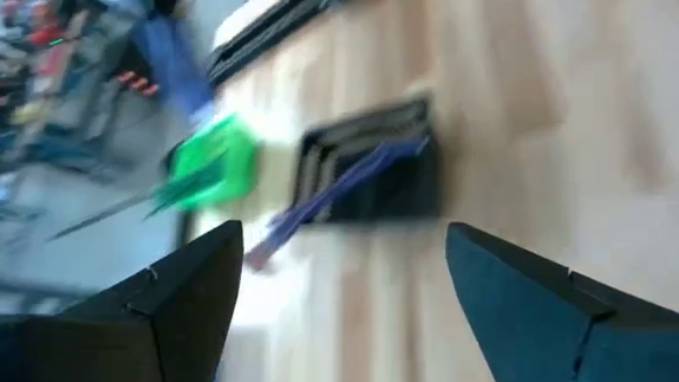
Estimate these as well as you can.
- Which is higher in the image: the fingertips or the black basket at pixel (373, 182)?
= the black basket at pixel (373, 182)
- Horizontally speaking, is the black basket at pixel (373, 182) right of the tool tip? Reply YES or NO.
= YES
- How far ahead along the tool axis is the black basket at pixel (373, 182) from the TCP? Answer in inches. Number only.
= 11.1
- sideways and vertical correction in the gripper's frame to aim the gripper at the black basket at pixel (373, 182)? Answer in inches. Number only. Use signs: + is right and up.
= [2.2, -3.3]
